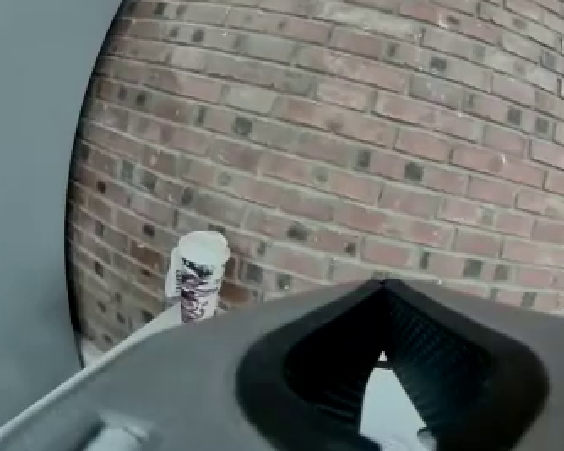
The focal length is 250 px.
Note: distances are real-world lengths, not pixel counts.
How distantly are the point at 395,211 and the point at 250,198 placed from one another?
294 millimetres

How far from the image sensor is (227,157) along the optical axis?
0.54m

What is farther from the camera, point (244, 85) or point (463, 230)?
point (244, 85)

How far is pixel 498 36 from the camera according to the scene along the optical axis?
301mm

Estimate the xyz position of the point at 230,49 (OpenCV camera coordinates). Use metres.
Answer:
(-0.138, -0.363, 0.490)

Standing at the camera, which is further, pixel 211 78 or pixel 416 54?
pixel 211 78

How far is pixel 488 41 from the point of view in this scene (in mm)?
313

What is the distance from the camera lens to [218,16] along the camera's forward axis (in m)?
0.48

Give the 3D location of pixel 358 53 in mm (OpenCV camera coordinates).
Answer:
(131, -338, 411)

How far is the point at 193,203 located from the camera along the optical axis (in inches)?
23.15

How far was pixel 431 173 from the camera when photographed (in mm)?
424

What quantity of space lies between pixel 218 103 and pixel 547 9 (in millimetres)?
838

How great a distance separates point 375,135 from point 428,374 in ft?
1.46

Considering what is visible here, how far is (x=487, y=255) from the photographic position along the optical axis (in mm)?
429

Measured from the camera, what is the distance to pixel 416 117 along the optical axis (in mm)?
407

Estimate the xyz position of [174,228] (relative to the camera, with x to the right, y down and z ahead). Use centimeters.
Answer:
(-24.4, 1.4, 61.8)

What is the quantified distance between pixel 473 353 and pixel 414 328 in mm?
30

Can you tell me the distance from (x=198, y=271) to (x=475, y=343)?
464 millimetres

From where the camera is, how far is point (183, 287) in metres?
0.50
